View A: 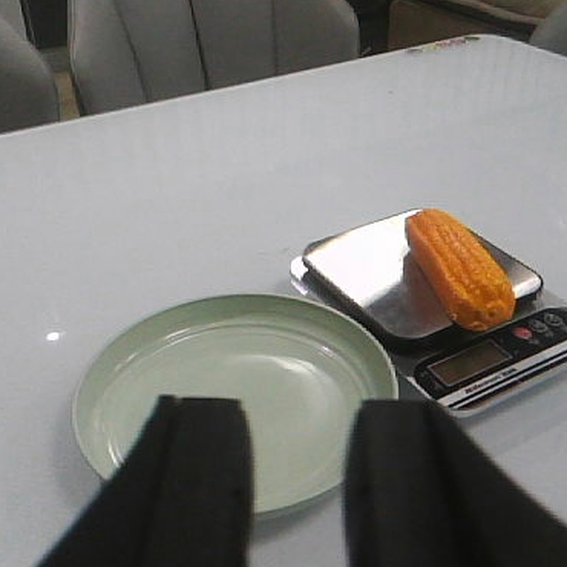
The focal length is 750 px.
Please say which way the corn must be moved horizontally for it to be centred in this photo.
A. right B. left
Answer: B
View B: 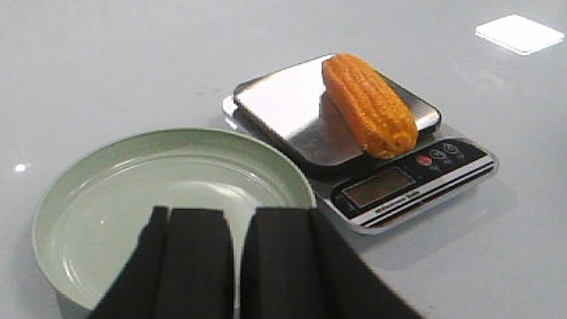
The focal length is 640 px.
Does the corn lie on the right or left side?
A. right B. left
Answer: A
